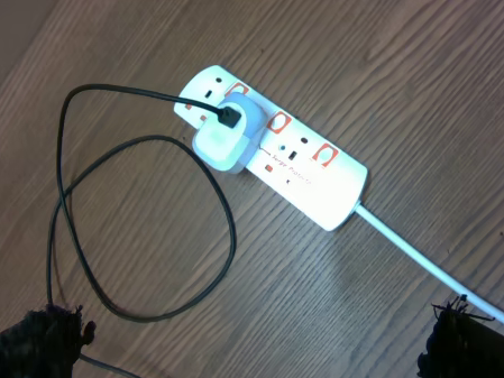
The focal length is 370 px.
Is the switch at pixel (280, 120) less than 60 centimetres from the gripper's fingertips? Yes.
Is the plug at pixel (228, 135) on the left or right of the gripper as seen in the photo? Left.
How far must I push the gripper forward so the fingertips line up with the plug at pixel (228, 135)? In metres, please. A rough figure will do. 0.24 metres.
